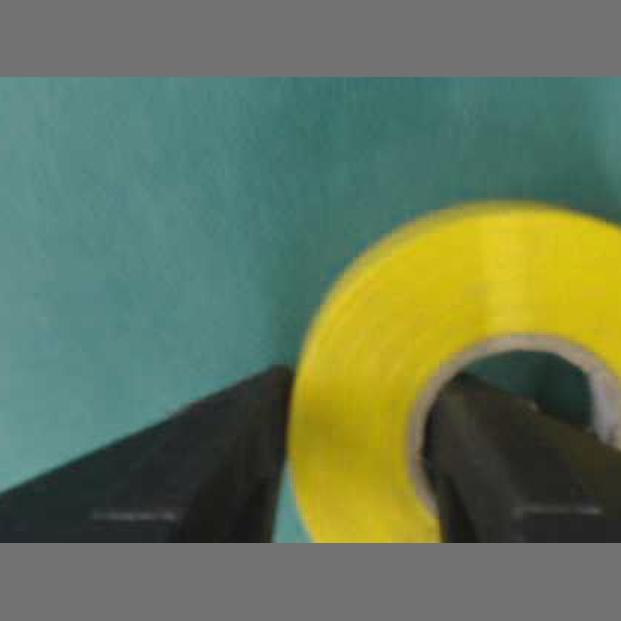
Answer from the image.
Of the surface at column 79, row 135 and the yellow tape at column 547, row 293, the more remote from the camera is the surface at column 79, row 135.
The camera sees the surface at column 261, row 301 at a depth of 16.8 centimetres.
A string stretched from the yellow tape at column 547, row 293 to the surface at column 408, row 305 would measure 2.0 centimetres.
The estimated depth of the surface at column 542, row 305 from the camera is 13.9 centimetres.
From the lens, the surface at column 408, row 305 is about 14.0 centimetres away.
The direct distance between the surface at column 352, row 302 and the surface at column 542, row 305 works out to 2.8 centimetres.
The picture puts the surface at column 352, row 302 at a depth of 14.1 centimetres.
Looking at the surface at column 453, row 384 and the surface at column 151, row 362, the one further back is the surface at column 151, row 362.
